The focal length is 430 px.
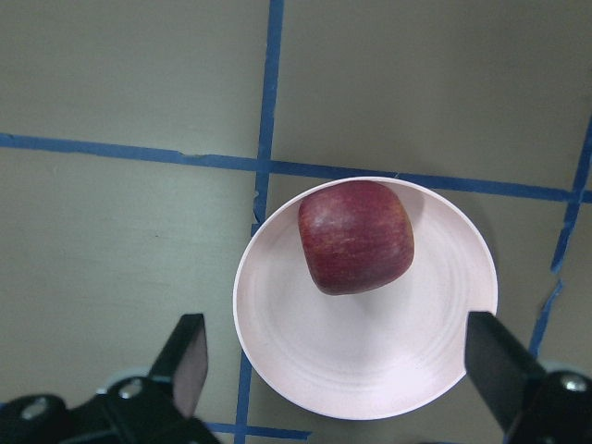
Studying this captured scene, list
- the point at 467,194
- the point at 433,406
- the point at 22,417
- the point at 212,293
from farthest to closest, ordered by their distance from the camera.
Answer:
1. the point at 433,406
2. the point at 212,293
3. the point at 467,194
4. the point at 22,417

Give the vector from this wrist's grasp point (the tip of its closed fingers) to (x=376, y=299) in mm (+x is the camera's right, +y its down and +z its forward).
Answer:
(47, 25, 188)

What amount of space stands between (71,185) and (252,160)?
0.140 metres

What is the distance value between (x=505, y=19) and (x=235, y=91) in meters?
0.195

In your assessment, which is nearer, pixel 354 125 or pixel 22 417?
pixel 22 417

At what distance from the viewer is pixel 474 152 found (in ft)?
1.056

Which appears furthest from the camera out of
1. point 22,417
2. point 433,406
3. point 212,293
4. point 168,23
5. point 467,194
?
point 433,406

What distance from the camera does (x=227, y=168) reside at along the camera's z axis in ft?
1.070

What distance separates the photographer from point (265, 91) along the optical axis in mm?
312

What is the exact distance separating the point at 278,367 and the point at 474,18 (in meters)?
0.298

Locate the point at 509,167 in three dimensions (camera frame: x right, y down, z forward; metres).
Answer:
(0.154, -0.039, 0.325)

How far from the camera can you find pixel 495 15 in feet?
0.978

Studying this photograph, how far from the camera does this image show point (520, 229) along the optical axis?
0.337 m

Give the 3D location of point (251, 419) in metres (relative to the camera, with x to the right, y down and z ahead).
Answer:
(-0.046, 0.177, 0.384)

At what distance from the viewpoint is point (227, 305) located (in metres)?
0.355

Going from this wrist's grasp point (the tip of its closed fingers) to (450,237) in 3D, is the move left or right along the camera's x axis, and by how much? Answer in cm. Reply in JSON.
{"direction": "right", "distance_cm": 9.8}

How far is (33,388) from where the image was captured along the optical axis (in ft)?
1.233

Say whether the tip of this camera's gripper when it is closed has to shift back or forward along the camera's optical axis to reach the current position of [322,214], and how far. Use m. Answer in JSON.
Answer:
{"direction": "forward", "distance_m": 0.104}

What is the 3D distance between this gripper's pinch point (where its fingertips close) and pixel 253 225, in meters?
0.188

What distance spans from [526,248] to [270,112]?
22.6 cm

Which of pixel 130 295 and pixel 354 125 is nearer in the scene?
pixel 354 125

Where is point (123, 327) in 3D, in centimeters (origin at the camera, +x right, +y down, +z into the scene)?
(-15.0, 9.0, 36.0)

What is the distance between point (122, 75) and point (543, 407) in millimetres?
316

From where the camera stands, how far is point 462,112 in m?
0.315

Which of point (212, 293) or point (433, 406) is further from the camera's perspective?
point (433, 406)

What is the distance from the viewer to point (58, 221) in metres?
0.337

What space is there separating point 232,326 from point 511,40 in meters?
0.302
